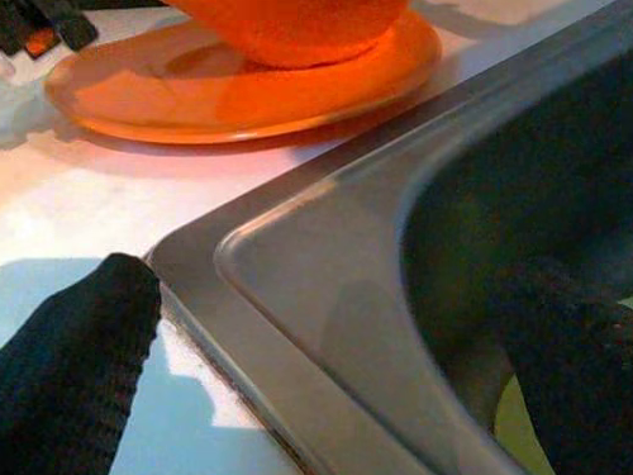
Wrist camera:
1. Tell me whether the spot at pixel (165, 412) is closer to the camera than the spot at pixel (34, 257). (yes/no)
Yes
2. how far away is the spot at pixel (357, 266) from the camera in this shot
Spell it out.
Seventeen centimetres
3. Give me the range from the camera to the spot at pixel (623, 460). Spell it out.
Seven centimetres
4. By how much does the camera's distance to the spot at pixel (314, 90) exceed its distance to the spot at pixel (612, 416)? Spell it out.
Twenty centimetres
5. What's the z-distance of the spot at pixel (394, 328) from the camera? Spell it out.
Fifteen centimetres
